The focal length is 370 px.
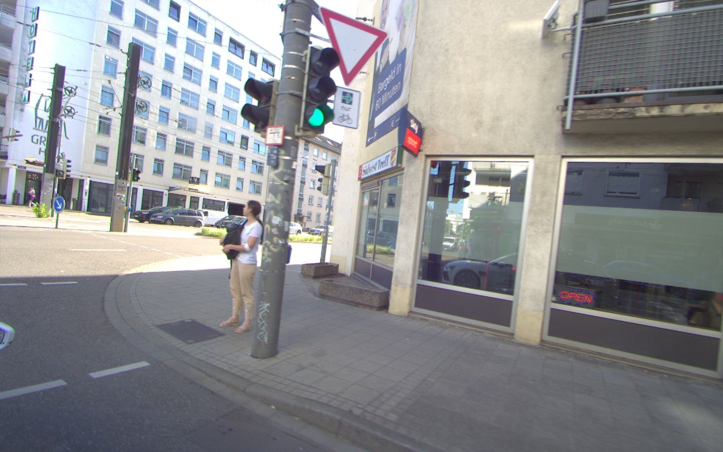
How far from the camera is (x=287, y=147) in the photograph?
12.8 feet

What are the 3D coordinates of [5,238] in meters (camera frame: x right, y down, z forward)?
(-10.36, 0.08, 10.76)

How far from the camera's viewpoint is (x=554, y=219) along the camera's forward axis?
5.19 metres

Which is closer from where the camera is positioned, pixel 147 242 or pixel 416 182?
pixel 416 182

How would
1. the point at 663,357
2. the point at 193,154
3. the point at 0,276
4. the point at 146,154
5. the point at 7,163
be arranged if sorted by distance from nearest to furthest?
the point at 663,357 < the point at 0,276 < the point at 7,163 < the point at 146,154 < the point at 193,154

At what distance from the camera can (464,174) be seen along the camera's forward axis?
254 inches

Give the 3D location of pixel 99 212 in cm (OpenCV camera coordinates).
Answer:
(-2656, -231, 3741)

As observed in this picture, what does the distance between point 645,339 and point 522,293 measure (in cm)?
149

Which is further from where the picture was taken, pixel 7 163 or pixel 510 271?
pixel 7 163

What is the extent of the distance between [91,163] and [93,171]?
29.2 inches

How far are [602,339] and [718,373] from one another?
3.82ft

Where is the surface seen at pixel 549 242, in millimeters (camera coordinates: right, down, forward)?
(2608, 82, 5209)

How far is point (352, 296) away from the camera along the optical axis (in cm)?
668

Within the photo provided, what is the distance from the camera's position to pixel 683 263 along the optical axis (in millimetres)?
4597

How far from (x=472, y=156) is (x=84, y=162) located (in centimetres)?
4152

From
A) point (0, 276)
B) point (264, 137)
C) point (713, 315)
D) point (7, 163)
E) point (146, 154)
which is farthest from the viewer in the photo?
point (146, 154)

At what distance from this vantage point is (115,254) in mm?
10472

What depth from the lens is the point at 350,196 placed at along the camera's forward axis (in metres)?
11.3

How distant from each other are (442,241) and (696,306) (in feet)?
11.6

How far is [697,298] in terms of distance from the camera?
17.2 feet

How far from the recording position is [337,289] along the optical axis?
683 centimetres

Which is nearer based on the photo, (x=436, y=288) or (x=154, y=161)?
(x=436, y=288)

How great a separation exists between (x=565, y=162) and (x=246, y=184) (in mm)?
51189
